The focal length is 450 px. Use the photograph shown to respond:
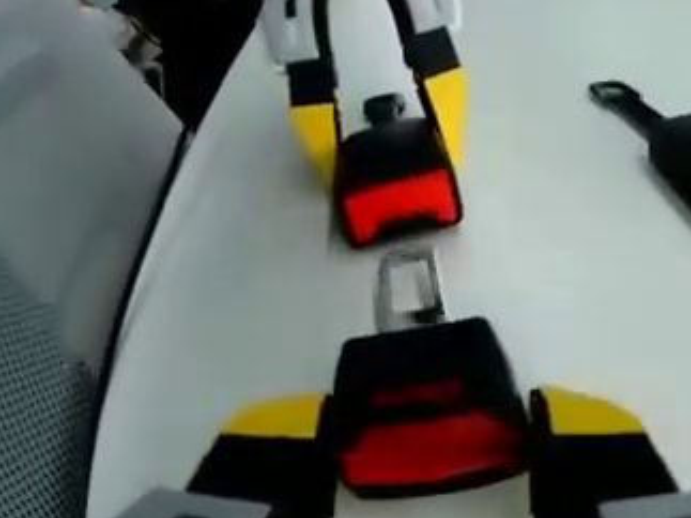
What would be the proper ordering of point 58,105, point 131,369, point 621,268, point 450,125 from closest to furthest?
point 621,268
point 131,369
point 450,125
point 58,105

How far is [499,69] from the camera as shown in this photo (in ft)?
0.98

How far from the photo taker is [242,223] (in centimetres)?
23.0

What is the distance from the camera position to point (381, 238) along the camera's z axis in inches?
7.49

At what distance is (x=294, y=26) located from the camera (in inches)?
7.71

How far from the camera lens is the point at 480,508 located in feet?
0.34

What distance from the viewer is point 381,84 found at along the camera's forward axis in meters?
0.32

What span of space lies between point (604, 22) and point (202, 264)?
16.37 inches

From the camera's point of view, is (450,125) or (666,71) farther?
(666,71)

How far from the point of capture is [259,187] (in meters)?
0.25

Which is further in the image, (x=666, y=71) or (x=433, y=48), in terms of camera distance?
(x=666, y=71)

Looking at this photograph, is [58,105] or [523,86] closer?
[58,105]

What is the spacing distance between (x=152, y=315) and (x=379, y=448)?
5.20 inches

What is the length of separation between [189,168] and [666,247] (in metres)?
0.28

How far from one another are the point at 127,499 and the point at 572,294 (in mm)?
174

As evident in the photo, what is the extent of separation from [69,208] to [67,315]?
0.06 metres

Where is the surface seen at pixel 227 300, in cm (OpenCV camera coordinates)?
(-5.1, 1.9, 19.1)

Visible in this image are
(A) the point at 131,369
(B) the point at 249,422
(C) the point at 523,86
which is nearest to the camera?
(B) the point at 249,422

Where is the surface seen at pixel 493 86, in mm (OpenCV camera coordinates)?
(99, -117, 280)

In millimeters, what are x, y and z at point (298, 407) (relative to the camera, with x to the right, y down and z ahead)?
(-12, 36, 106)

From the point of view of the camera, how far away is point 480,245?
176 millimetres

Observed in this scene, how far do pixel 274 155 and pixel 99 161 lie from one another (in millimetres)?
116

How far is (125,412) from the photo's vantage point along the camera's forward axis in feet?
0.52
